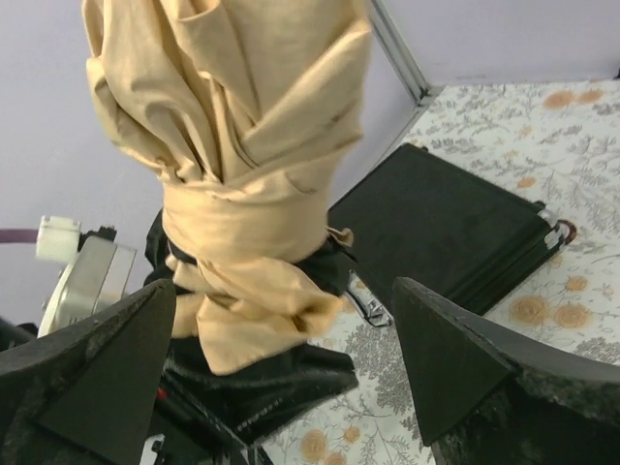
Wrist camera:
Of the umbrella at (237,194) and the spot at (337,207), which has the smaller depth? Use a full sentence.
Answer:
Of the umbrella at (237,194) and the spot at (337,207), the camera is closer to the umbrella at (237,194).
Of the spot at (342,136) and the spot at (512,328), which has the smaller depth? Use a full sentence.
Answer:
Of the spot at (342,136) and the spot at (512,328), the camera is closer to the spot at (342,136).
Of the spot at (191,378) and the spot at (391,353), which has the smaller depth? Use a full sentence.
Answer:
Of the spot at (191,378) and the spot at (391,353), the camera is closer to the spot at (191,378).
